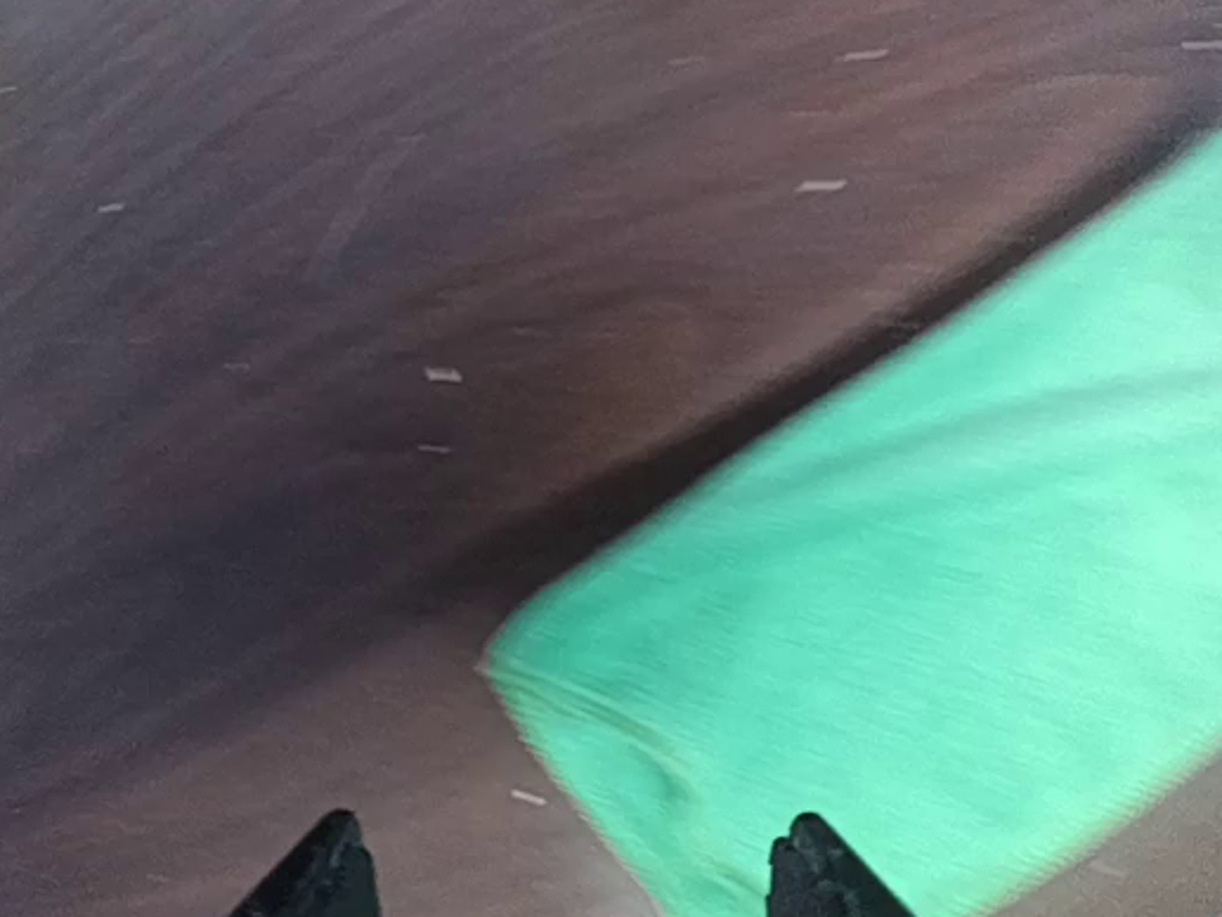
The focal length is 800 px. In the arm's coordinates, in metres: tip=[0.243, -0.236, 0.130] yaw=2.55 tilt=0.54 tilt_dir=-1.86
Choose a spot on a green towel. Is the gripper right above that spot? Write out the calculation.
Green towel: pixel (977, 603)
Spot straight below the gripper: (645, 679)
Error right in the picture ≈ 0.091 m
Error up in the picture ≈ 0.020 m
Picture right, in the arm's axes = (cos(yaw), sin(yaw)) = (cos(2.55), sin(2.55)) = (-0.830, 0.558)
Picture up, in the arm's axes = (-sin(yaw), cos(yaw)) = (-0.558, -0.830)
Move = error right × picture right + error up × picture up = 0.091 × (-0.830, 0.558) + 0.020 × (-0.558, -0.830) = (-0.087, 0.034) m
Goal = tip + move = (0.243, -0.236) + (-0.087, 0.034) = (0.156, -0.202) m
Distance to move = √((-0.087)² + 0.034²) = 0.093 m
Lined up (within 0.02 m)? 0.093 ≥ 0.02, so no
